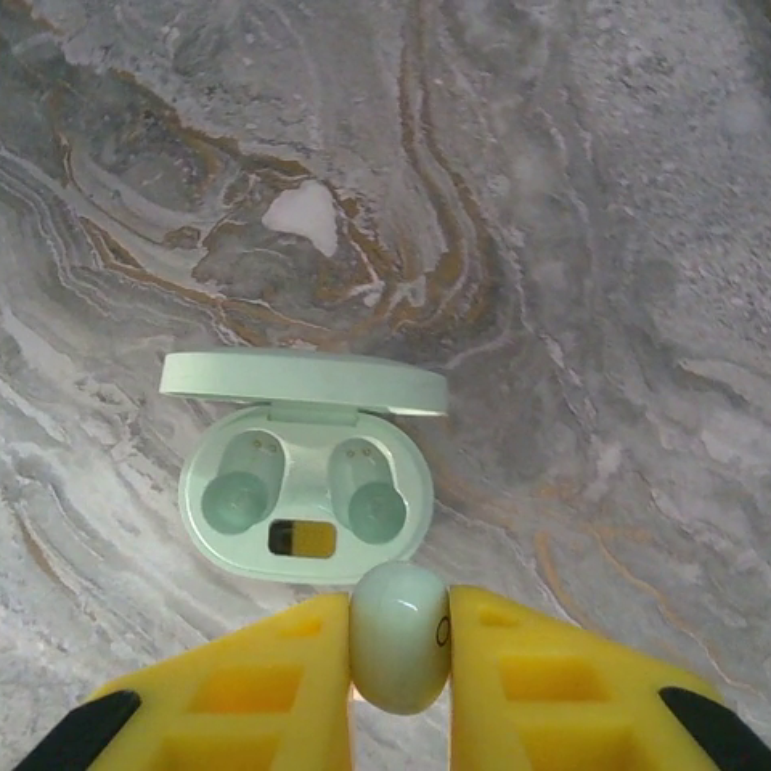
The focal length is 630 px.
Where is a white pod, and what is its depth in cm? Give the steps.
Pixel: (399, 630)
Endpoints: (399, 562), (399, 713)
Size in pixels = 713 − 562 = 151 px
Physical size ≈ 2.0 cm
Depth = focal length × physical size ÷ size in pixels = 630 × 2.0 ÷ 151 = 8.3 cm
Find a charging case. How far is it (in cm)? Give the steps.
Pixel: (305, 489)
Endpoints: (190, 456), (431, 479)
Size in pixels = √((431 − 190)² + (479 − 456)²) = 242 px
Physical size ≈ 5.7 cm
Depth = focal length × physical size ÷ size in pixels = 630 × 5.7 ÷ 242 = 14.8 cm
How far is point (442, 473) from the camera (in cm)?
16.6
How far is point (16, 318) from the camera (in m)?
0.17
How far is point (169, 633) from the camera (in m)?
0.16
